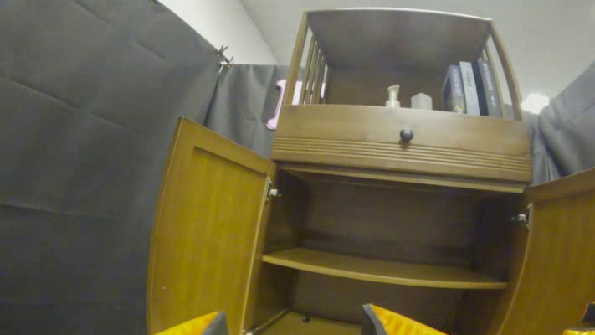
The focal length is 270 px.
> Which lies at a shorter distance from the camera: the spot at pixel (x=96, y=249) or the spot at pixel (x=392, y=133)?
The spot at pixel (x=392, y=133).
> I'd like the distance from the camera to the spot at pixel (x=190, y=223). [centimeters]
38.3 cm.
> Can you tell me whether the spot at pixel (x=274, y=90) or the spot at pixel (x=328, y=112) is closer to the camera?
The spot at pixel (x=328, y=112).
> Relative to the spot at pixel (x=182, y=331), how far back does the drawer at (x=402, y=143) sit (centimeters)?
40.3 cm.
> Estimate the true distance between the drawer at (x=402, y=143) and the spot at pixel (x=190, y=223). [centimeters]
42.5 cm.
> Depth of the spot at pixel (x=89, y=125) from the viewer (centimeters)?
78.3 cm.
